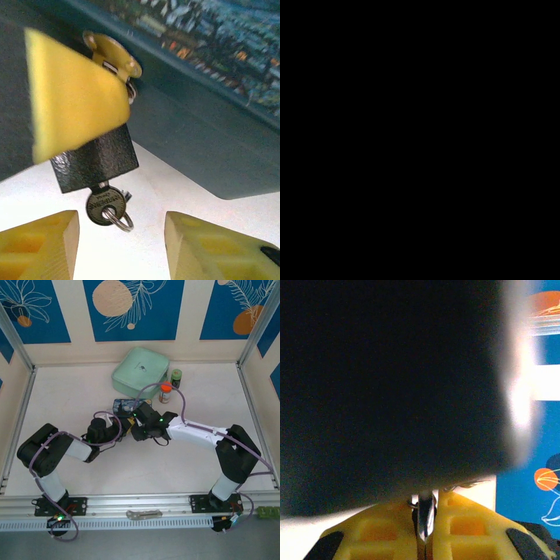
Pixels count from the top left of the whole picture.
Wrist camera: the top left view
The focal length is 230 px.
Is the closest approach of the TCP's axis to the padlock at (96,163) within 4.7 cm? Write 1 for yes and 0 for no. 1
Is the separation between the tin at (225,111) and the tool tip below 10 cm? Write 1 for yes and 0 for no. 1
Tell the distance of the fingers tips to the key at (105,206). Approximately 11 mm
